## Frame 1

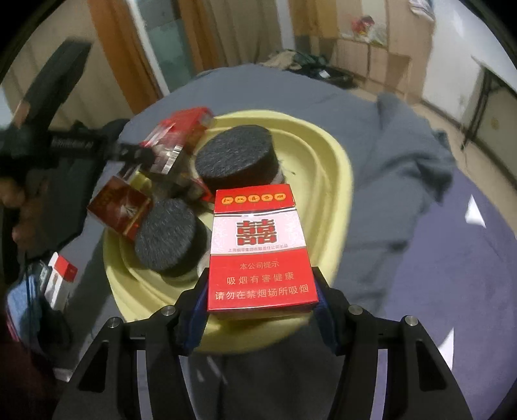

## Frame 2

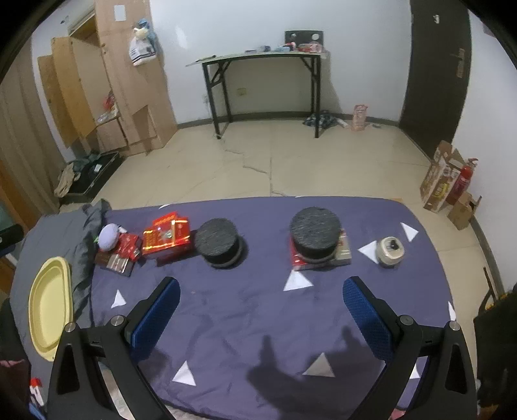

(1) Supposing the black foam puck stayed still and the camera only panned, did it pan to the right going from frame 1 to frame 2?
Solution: no
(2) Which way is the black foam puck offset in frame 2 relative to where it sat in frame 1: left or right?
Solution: right
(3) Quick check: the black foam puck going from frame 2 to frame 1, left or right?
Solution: left
